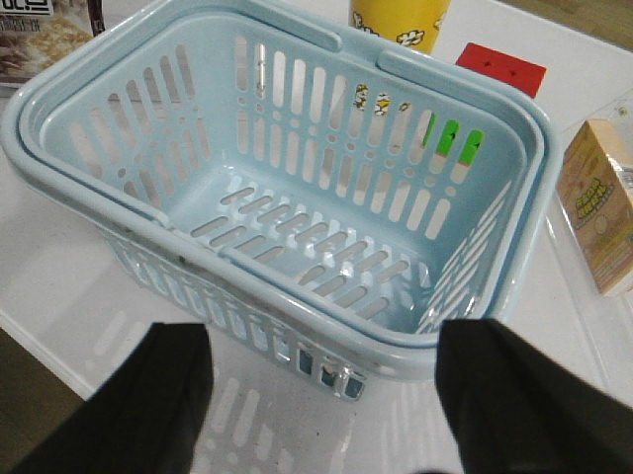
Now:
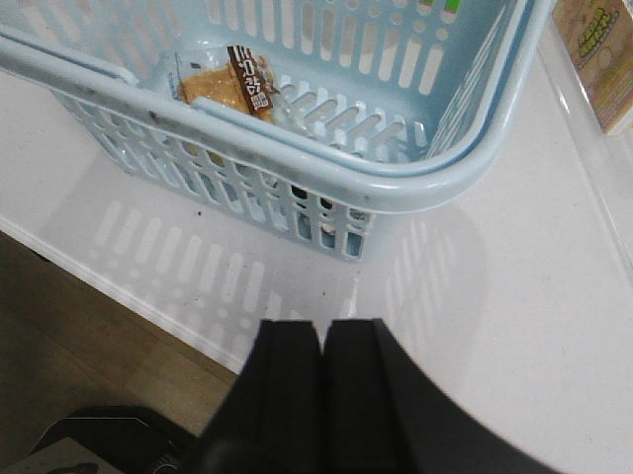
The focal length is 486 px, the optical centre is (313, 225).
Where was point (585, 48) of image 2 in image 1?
[582, 211]
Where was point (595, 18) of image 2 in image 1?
[592, 186]
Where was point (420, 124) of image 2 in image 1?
[425, 266]
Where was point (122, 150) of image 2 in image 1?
[136, 263]
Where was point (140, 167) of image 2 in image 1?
[152, 282]
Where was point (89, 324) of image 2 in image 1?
[61, 415]
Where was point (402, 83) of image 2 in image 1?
[409, 226]
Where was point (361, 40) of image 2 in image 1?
[375, 185]
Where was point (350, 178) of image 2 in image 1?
[361, 343]
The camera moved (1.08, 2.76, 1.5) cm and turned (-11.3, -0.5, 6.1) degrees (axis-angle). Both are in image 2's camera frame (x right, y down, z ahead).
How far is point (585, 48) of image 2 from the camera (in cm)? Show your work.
In image 1: (582, 211)
Lens distortion: small
Without the rotation = (582, 211) rotated by (11.3, 0.5, -6.1) degrees = (588, 83)
Parallax in y = 83 − 48 = 35 px
Pixels from centre = 83 − 225 = -142 px
Depth = (focal length × move down − pixels from centre × move ahead) ÷ parallax = (486 × 2.76 − (-142) × 1.5) ÷ 35 = (1341.36 − (-213)) ÷ 35 = 1554.36 ÷ 35 = 44.4 cm
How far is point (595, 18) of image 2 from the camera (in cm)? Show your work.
In image 1: (592, 186)
Lens distortion: small
Without the rotation = (592, 186) rotated by (11.3, 0.5, -6.1) degrees = (599, 55)
Parallax in y = 55 − 18 = 37 px
Pixels from centre = 55 − 225 = -170 px
Depth = (focal length × move down − pixels from centre × move ahead) ÷ parallax = (486 × 2.76 − (-170) × 1.5) ÷ 37 = (1341.36 − (-255)) ÷ 37 = 1596.36 ÷ 37 = 43.1 cm
